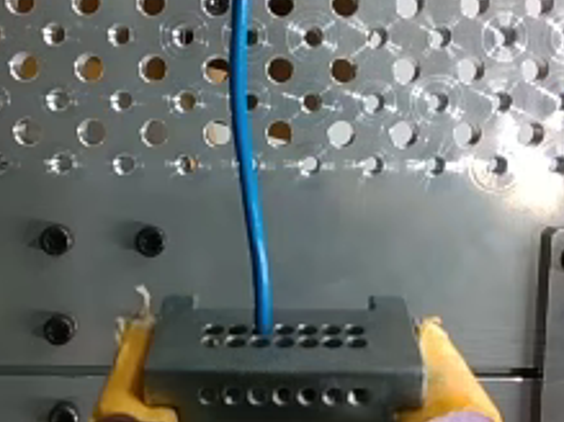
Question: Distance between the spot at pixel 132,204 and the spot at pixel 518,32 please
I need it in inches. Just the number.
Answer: 5

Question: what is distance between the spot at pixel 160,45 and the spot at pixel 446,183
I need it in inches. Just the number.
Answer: 4

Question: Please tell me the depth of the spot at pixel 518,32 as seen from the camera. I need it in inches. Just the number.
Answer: 10

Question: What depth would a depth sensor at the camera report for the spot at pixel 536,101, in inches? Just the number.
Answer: 10

